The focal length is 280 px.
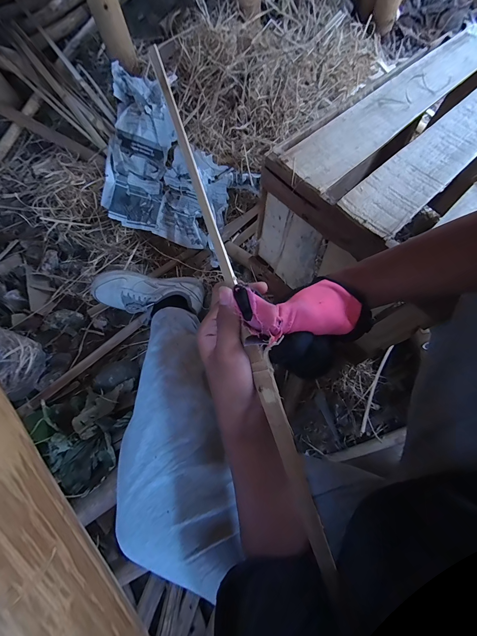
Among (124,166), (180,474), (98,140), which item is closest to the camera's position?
(180,474)

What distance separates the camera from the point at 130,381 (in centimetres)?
67.6

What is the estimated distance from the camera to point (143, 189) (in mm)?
844

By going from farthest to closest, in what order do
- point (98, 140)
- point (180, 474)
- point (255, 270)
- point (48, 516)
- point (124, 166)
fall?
point (98, 140) → point (124, 166) → point (255, 270) → point (180, 474) → point (48, 516)

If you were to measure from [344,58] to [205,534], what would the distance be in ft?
4.703

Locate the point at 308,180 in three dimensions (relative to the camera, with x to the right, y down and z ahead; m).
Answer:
(0.107, -0.211, 0.426)

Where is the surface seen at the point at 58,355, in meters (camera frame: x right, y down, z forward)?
(-0.493, 0.103, 0.763)

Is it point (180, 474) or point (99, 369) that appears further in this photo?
point (99, 369)

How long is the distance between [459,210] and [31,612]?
1.886 feet

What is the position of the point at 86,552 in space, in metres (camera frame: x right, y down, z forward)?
(-0.058, 0.090, 0.106)

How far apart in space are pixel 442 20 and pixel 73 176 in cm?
159.5

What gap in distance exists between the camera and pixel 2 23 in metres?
0.983

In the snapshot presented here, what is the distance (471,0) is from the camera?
1155mm

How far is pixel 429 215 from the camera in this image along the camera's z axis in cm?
88.7

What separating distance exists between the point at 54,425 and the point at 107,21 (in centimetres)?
113.0

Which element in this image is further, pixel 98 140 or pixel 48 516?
pixel 98 140

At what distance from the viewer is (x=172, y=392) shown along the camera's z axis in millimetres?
534

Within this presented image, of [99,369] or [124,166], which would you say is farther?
[124,166]

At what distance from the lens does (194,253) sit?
829 millimetres

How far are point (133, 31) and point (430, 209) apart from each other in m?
1.402

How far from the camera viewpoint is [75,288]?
825 mm

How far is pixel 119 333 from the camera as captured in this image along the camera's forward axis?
76.0cm
